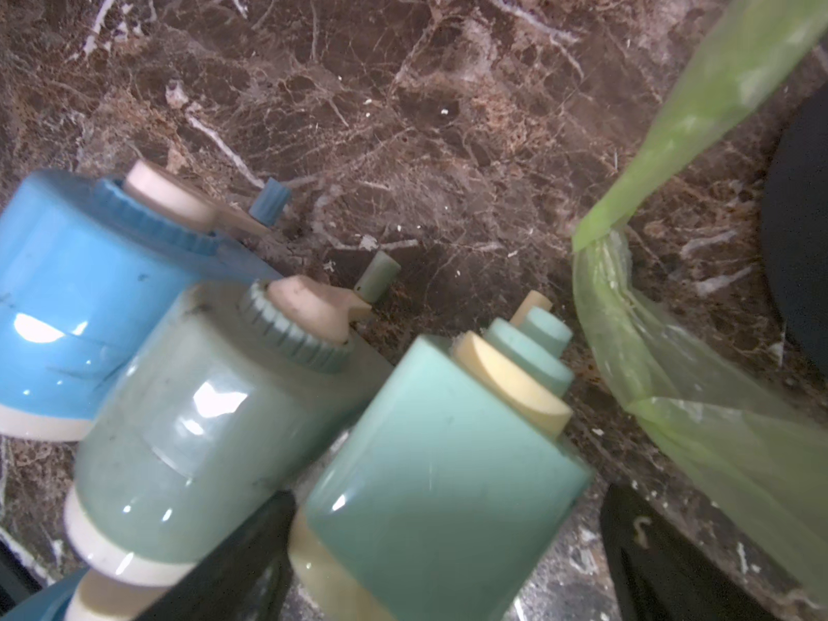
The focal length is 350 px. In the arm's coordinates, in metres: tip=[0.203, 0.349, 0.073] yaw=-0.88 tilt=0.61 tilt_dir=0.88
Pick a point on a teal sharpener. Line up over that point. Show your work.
Teal sharpener: at (442, 429)
Where the gripper would land: (456, 507)
Offset right in the image ≈ -0.001 m
Offset up in the image ≈ 0.023 m
Image right, in the arm's axes = (cos(yaw), sin(yaw)) = (cos(-0.88), sin(-0.88)) = (0.637, -0.771)
Image up, in the arm's axes = (-sin(yaw), cos(yaw)) = (0.771, 0.637)
Move = offset right × image right + offset up × image up = -0.001 × (0.637, -0.771) + 0.023 × (0.771, 0.637) = (0.017, 0.015) m
Target = tip + move = (0.203, 0.349) + (0.017, 0.015) = (0.220, 0.364) m
Length of the move = √(0.017² + 0.015²) = 0.023 m
Lined up already (within 0.02 m)? 0.023 ≥ 0.02, so no
